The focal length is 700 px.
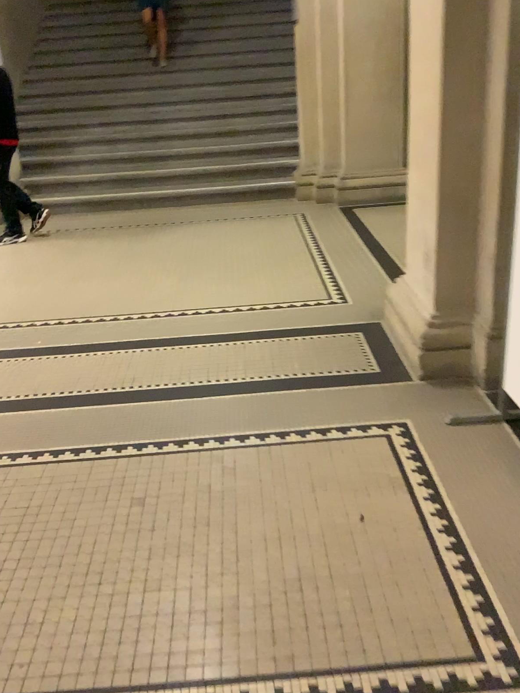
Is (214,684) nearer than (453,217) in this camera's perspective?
Yes

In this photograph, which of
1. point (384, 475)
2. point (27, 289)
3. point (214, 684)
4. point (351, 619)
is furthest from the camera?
point (27, 289)

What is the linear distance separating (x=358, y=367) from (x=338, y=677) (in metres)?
1.69

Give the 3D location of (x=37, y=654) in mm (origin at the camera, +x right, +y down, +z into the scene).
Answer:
(-563, 781, 1805)

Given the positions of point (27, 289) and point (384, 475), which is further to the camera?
point (27, 289)

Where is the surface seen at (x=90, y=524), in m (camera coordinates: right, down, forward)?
(-0.55, 0.57, 2.27)

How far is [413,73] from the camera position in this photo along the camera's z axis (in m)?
2.82

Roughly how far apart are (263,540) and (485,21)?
6.65 ft

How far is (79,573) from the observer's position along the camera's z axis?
2067 mm

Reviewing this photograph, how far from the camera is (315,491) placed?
237cm

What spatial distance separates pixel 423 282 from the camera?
319 cm

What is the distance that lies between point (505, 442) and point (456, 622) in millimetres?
920

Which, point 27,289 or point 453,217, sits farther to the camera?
point 27,289

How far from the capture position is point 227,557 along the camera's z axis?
2.10 meters

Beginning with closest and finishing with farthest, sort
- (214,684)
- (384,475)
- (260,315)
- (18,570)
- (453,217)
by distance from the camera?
1. (214,684)
2. (18,570)
3. (384,475)
4. (453,217)
5. (260,315)

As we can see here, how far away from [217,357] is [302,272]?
1380 millimetres

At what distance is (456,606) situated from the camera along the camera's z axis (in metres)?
1.86

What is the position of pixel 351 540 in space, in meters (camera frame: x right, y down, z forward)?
(0.27, 0.58, 2.13)

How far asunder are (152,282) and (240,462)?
7.21 ft

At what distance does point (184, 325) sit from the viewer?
12.4ft

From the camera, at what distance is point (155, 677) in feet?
5.69

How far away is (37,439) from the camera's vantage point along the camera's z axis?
2.74 metres

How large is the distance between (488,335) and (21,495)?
6.25 ft
